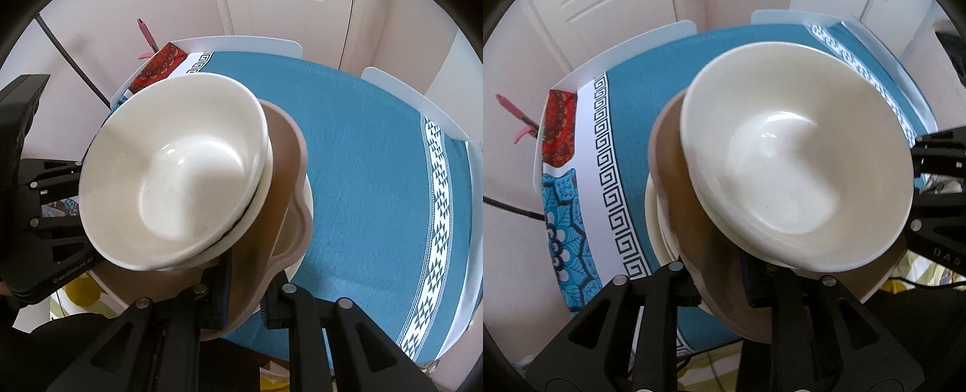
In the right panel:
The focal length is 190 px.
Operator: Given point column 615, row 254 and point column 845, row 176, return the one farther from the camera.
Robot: point column 615, row 254
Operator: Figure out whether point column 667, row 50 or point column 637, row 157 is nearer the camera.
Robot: point column 637, row 157
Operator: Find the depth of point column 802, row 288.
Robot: 6.9 cm
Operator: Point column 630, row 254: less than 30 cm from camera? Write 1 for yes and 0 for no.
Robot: 1
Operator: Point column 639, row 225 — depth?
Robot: 16.2 cm
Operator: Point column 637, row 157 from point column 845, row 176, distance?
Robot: 19.9 cm
